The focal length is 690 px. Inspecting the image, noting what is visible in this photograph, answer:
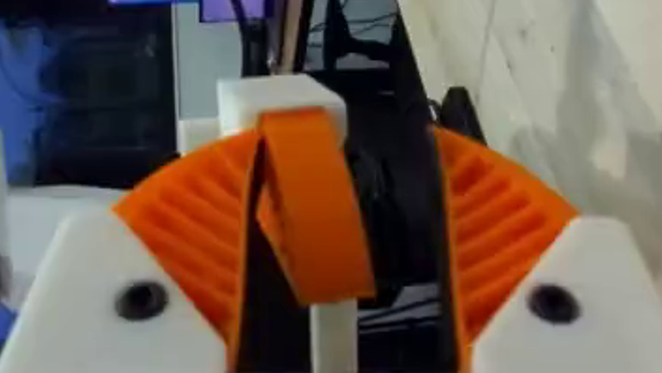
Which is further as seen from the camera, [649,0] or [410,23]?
[410,23]

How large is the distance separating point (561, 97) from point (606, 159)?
49mm

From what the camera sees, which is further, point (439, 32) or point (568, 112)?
point (439, 32)

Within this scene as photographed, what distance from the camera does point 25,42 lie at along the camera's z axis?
2866 mm

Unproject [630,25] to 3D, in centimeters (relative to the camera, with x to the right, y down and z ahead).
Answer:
(13.4, -7.2, 30.0)

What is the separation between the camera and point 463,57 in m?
0.487

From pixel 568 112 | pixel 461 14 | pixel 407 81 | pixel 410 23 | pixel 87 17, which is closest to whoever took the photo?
pixel 568 112

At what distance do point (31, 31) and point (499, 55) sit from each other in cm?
286.9

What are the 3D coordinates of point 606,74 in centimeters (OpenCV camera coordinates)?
(13.1, -5.3, 32.1)

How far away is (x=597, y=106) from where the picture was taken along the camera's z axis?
333 millimetres

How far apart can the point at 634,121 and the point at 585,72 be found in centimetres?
4.5

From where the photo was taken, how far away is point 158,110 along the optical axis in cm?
290.9

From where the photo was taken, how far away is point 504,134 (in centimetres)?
43.4

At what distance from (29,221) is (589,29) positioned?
0.912 feet

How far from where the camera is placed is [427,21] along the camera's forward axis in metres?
0.550

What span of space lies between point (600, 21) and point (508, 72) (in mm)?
100

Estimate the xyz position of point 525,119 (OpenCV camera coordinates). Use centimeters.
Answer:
(11.5, -4.0, 40.4)

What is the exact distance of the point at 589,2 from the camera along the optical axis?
1.078ft

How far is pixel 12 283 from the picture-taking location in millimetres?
312

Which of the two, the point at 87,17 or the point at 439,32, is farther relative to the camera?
the point at 87,17

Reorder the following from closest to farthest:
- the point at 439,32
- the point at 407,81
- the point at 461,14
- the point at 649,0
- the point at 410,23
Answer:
1. the point at 649,0
2. the point at 461,14
3. the point at 439,32
4. the point at 410,23
5. the point at 407,81

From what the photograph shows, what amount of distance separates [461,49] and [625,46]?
190 mm

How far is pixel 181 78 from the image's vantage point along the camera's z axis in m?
2.826
